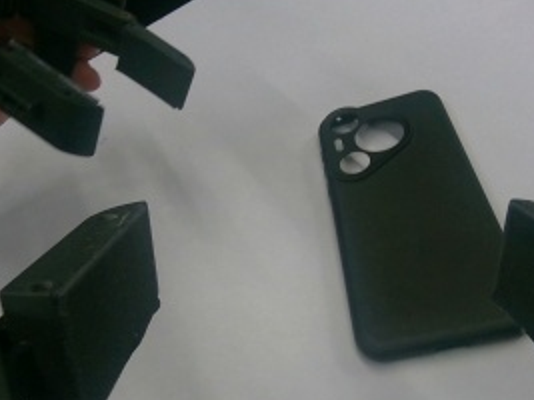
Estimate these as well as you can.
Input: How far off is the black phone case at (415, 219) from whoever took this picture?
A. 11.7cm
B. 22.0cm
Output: B. 22.0cm
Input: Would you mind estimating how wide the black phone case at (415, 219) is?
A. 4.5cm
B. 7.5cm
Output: B. 7.5cm
